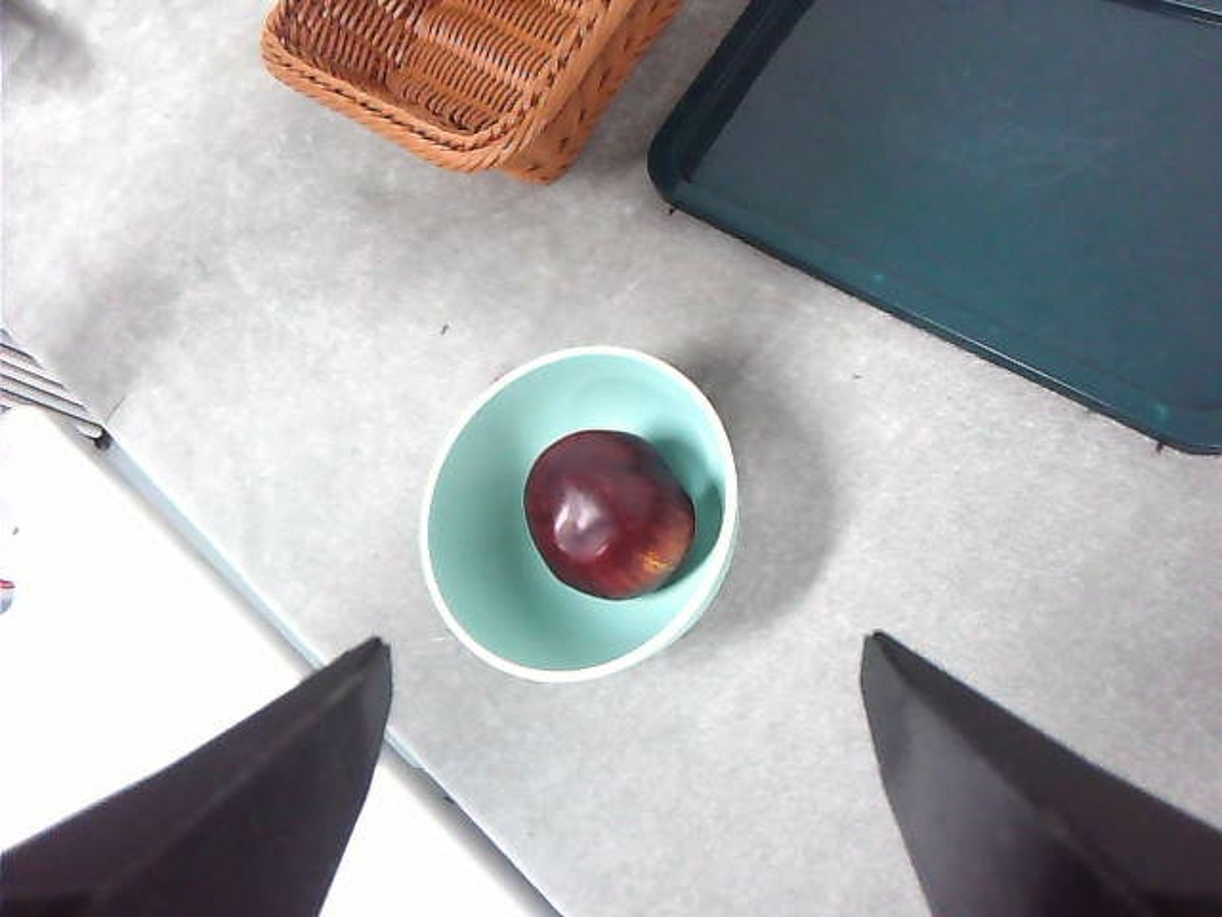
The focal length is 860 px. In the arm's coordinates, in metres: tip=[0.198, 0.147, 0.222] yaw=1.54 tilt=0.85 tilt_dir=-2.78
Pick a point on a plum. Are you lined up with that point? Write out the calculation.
Plum: at (608, 512)
Spot straight below the gripper: (856, 755)
Error right in the picture ≈ -0.062 m
Error up in the picture ≈ 0.072 m
Picture right, in the arm's axes = (cos(yaw), sin(yaw)) = (cos(1.54), sin(1.54)) = (0.031, 1.000)
Picture up, in the arm's axes = (-sin(yaw), cos(yaw)) = (-1.000, 0.031)
Move = error right × picture right + error up × picture up = -0.062 × (0.031, 1.000) + 0.072 × (-1.000, 0.031) = (-0.074, -0.060) m
Goal = tip + move = (0.198, 0.147) + (-0.074, -0.060) = (0.124, 0.087) m
Length of the move = √((-0.074)² + (-0.060)²) = 0.095 m
Lined up (within 0.02 m)? 0.095 ≥ 0.02, so no
